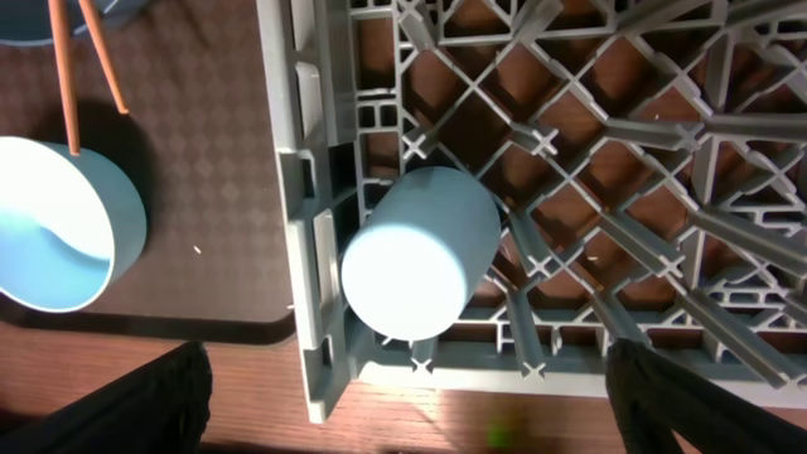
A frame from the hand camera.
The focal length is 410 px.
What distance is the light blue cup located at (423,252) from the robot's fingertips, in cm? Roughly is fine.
8 cm

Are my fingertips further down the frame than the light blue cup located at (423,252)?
yes

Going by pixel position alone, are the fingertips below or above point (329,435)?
above

